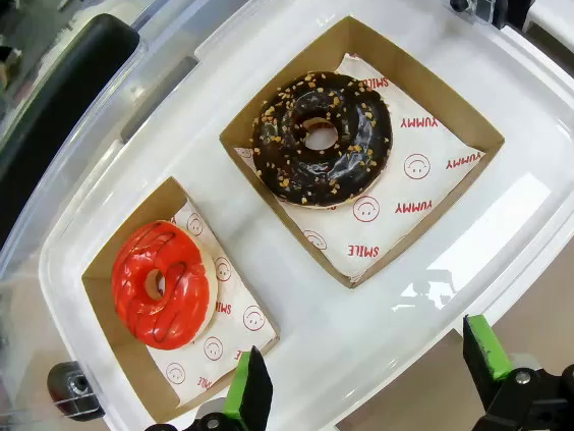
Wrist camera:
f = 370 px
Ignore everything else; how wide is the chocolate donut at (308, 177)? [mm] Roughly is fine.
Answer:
I'd estimate 90 mm.
